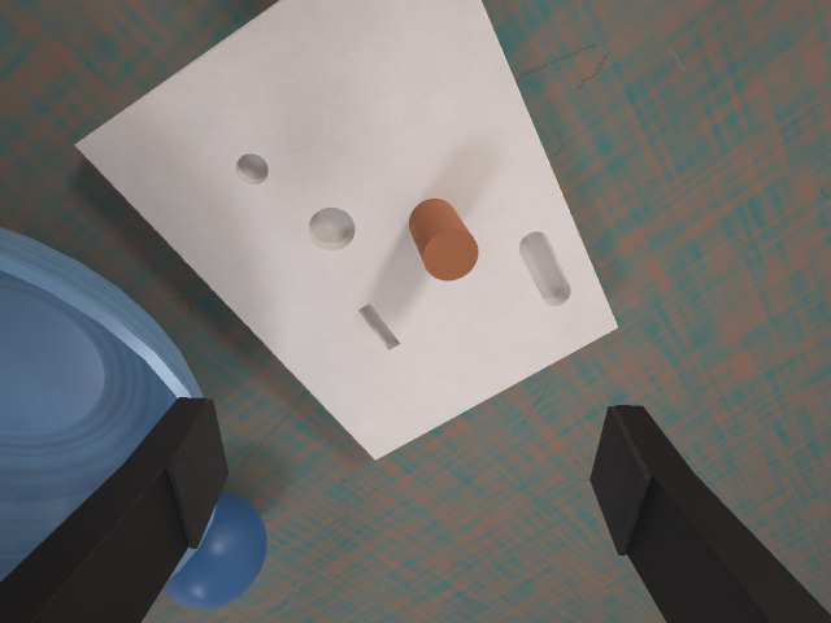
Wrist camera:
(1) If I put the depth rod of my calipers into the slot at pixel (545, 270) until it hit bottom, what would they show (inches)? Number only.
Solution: 0.2
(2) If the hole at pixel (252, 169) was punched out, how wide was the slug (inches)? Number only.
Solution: 0.3
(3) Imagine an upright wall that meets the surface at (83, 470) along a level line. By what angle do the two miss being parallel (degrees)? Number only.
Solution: 52
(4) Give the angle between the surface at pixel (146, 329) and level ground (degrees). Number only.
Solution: 74
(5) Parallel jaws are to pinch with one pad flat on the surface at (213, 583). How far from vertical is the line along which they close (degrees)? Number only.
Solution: 22
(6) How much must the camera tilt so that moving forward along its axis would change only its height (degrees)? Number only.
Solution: 32
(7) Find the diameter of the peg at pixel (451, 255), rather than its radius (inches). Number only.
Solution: 0.5
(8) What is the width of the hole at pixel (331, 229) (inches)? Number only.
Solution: 0.5
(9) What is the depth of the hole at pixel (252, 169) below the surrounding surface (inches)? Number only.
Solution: 0.2
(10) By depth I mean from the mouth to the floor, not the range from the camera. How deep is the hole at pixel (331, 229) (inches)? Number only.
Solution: 0.2
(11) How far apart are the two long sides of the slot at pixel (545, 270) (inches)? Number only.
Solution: 0.4
